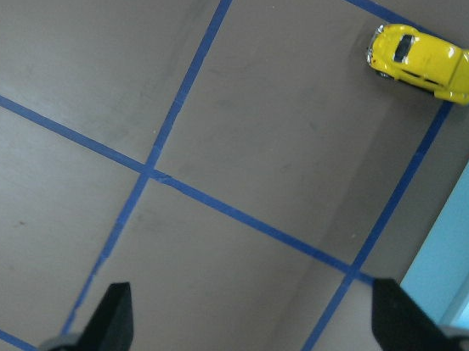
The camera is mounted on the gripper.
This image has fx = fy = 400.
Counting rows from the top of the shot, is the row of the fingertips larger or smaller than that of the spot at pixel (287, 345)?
The row number is smaller for the fingertips.
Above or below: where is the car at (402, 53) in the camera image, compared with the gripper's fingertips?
In the camera image, the car at (402, 53) is above the gripper's fingertips.
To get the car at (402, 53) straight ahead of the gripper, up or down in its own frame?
The gripper should go up.
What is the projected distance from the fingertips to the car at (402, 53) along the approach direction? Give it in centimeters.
Around 21.1 centimeters forward.
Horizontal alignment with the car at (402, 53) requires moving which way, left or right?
Easy: right.
